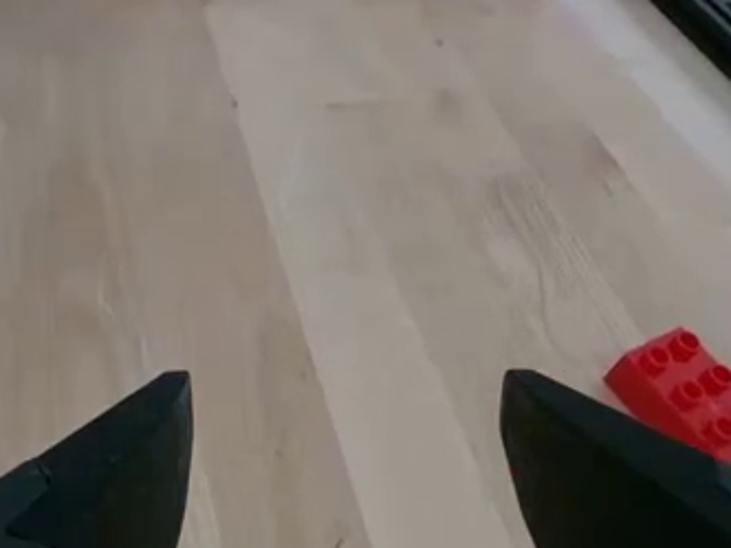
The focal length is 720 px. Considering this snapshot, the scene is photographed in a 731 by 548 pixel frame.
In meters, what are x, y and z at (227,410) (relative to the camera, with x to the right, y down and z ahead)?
(-0.048, 0.047, 0.243)

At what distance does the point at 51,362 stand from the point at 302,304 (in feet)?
0.313

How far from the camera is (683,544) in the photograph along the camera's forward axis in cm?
6.9

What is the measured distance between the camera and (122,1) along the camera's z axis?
387mm

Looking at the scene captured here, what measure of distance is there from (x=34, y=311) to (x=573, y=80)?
31.0cm

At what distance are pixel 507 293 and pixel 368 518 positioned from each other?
0.380ft

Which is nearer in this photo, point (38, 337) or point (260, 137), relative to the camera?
point (38, 337)

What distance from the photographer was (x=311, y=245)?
0.979ft

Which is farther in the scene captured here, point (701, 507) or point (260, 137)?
point (260, 137)

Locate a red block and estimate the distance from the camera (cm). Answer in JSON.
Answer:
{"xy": [710, 406], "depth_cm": 26.3}

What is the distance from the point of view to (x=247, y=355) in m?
0.258

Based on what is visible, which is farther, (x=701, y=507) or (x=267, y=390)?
(x=267, y=390)

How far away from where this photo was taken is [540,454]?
96 millimetres

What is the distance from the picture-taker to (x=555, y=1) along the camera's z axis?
1.527 ft

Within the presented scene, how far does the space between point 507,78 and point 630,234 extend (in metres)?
0.117

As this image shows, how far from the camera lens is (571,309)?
302mm

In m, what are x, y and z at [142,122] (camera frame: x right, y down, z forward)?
(-0.105, -0.072, 0.327)

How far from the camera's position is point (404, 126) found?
1.177ft
